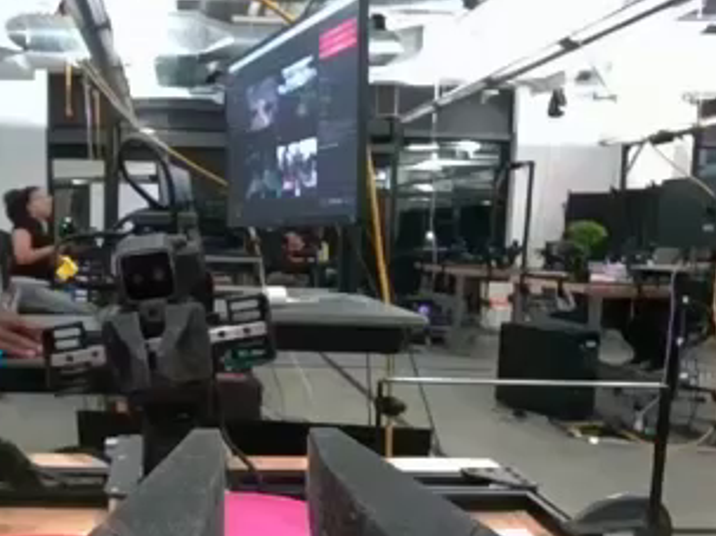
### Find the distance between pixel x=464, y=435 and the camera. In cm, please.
447.6cm

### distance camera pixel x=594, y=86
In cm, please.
605.6cm

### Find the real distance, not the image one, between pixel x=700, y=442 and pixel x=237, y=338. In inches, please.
185.7in

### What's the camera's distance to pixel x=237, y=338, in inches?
23.8in

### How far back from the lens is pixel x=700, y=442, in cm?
476.8cm

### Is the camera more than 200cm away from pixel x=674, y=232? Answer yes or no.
yes

